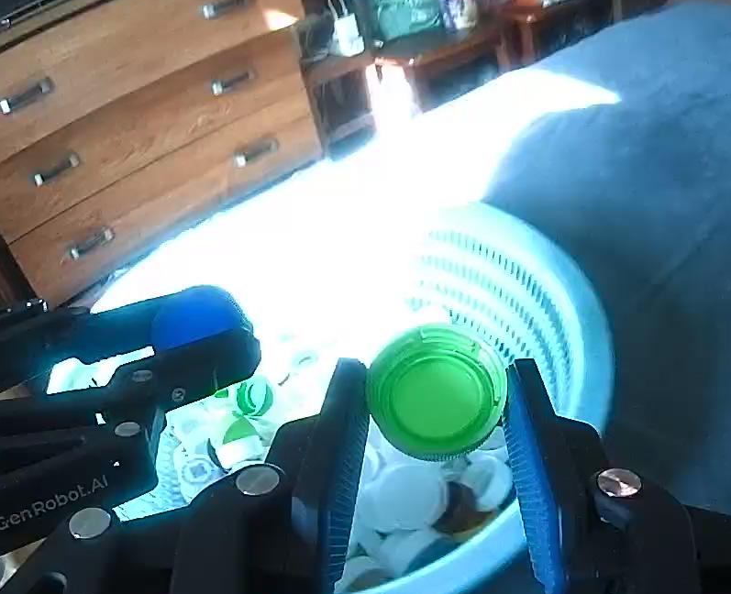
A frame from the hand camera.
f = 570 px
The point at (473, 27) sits 1.404 metres from the camera.
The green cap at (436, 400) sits 0.112 metres from the camera.
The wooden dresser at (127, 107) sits 1.014 metres from the camera.
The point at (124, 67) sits 0.914 metres from the camera.
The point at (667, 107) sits 0.662 metres from the camera.
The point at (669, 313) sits 0.418 metres from the camera.
